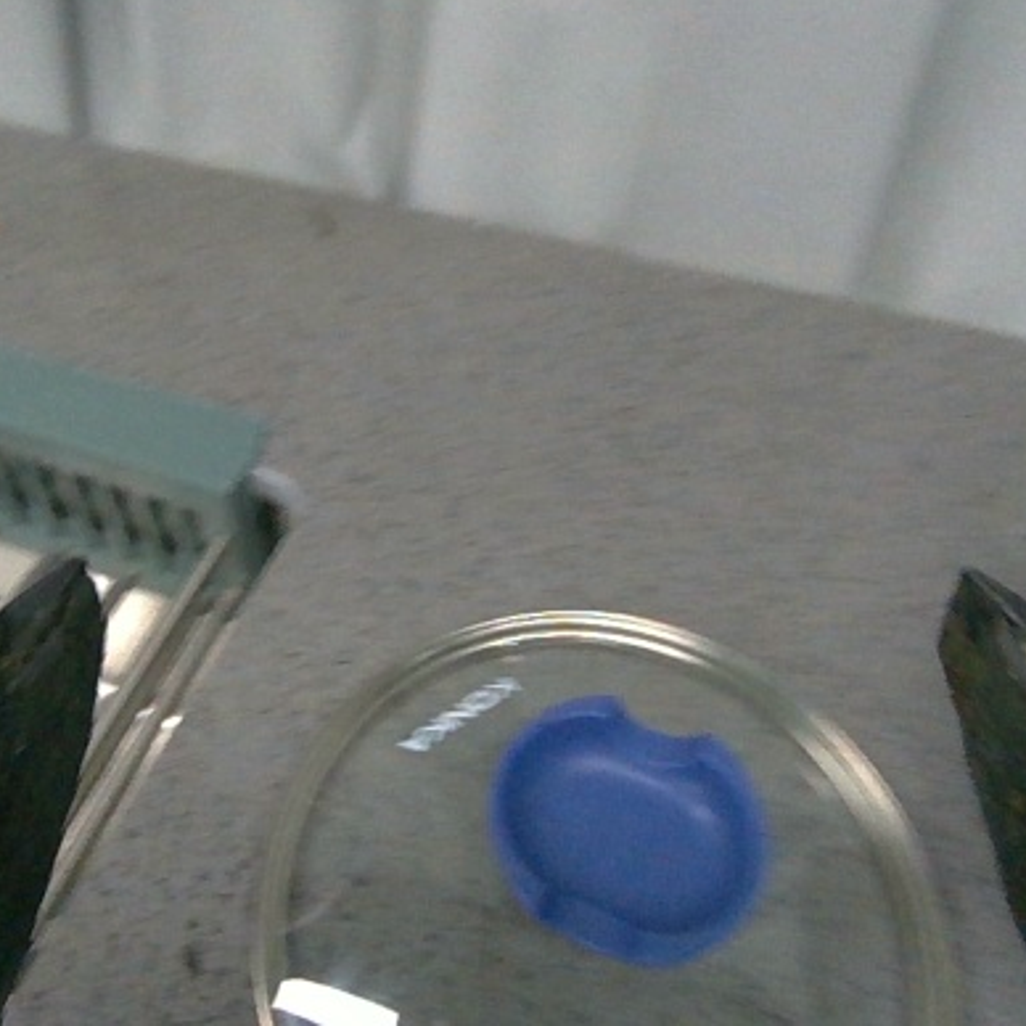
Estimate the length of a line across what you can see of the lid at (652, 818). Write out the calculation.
True size ≈ 16.3 cm
Opposite edges: (278, 818), (903, 818)
Apparent size = 903 − 278 = 625 px
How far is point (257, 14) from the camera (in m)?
0.46
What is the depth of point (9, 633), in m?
0.08
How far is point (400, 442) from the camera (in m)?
0.39
